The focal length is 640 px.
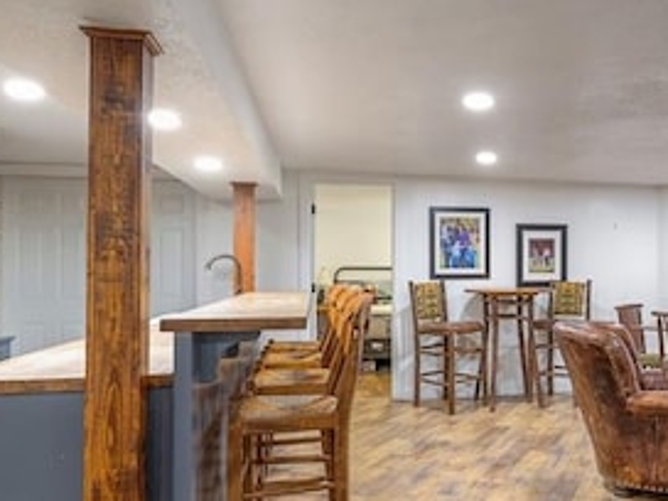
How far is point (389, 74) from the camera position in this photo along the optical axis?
2933 mm

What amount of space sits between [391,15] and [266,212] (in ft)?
13.2

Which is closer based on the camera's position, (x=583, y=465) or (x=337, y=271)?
(x=583, y=465)

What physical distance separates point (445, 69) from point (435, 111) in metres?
0.75

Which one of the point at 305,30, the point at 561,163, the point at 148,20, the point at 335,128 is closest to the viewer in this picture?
the point at 148,20

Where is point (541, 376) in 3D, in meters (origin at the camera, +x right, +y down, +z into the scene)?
(2.04, 1.24, 5.90)

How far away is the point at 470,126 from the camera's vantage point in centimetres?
385

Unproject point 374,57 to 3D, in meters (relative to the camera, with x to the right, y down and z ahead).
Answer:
(0.20, -0.80, 2.71)

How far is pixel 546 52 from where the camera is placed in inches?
97.2

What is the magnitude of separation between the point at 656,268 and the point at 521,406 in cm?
215

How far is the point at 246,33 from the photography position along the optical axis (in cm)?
256

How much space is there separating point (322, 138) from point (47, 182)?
9.78 feet

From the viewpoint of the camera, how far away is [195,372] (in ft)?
6.76

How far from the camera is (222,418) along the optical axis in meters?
2.46

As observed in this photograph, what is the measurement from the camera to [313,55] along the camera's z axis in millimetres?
2756

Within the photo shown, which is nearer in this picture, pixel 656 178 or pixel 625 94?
pixel 625 94

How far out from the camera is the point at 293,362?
3.13 metres

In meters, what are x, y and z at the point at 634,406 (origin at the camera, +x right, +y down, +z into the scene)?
(1.58, 0.82, 3.06)

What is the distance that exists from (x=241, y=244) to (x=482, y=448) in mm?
2323

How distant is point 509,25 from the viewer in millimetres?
2228

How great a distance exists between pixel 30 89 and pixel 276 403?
219 centimetres

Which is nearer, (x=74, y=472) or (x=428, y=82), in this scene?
(x=74, y=472)

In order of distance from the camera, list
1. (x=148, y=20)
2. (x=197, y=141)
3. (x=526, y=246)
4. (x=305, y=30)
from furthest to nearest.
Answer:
(x=526, y=246) → (x=197, y=141) → (x=305, y=30) → (x=148, y=20)
